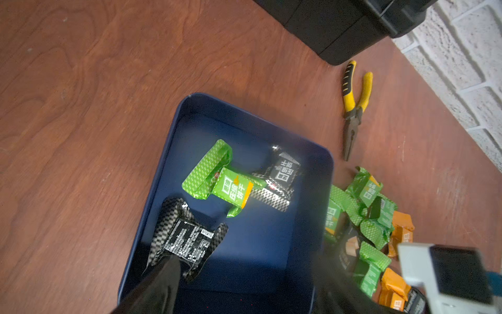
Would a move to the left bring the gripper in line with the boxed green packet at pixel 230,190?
Yes
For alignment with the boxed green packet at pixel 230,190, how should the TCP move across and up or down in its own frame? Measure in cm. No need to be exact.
2 cm to the left, then 3 cm down
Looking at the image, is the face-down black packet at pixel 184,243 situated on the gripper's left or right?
Left
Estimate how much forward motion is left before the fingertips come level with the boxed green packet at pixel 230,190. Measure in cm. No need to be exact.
Approximately 10 cm
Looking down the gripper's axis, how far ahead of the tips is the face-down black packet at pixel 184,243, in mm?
Approximately 63 mm
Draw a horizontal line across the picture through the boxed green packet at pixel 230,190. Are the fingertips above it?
No
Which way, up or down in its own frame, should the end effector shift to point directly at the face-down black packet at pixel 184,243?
Down
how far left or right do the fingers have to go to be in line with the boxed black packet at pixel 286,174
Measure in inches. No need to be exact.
2 in to the right
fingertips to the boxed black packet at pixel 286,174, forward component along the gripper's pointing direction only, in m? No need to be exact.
Approximately 0.13 m
